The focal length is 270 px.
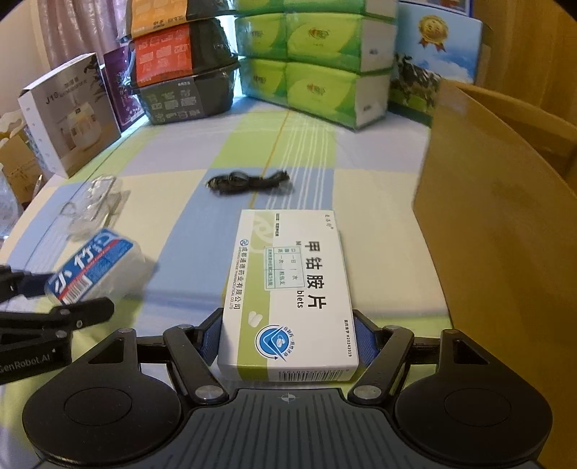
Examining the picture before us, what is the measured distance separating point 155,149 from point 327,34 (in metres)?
0.293

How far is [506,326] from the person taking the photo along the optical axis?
0.099 metres

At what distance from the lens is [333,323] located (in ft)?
0.409

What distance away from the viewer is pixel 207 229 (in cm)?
23.6

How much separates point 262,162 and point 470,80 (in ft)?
1.046

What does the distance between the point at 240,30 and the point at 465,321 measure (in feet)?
1.703

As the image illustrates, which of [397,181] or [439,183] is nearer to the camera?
[439,183]

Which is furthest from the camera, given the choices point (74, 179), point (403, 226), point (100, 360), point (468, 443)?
point (74, 179)

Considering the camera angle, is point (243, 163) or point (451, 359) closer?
point (451, 359)

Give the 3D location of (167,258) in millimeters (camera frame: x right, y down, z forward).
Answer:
(-104, 7, 218)

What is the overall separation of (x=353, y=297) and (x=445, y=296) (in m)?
0.072

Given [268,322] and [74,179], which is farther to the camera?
[74,179]

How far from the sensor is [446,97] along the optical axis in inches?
5.55

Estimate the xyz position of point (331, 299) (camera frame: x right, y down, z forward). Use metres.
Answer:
(0.022, 0.025, 0.134)

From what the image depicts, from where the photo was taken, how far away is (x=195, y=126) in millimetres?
392

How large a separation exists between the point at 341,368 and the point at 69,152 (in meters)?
0.485

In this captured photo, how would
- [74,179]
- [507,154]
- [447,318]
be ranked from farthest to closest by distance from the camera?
1. [74,179]
2. [447,318]
3. [507,154]

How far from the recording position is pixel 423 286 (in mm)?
186

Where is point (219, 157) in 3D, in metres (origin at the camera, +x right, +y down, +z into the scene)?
(-0.085, -0.114, 0.315)

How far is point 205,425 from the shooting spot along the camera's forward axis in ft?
0.149

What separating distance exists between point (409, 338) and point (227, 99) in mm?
452

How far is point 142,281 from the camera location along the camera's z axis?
8.01 inches

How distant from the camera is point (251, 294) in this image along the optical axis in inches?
5.33
